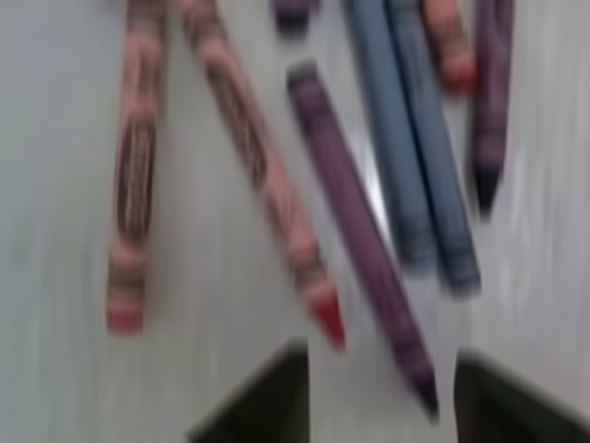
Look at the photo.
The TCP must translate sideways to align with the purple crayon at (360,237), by 0.4cm left.
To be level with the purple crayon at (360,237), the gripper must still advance 4.0cm.
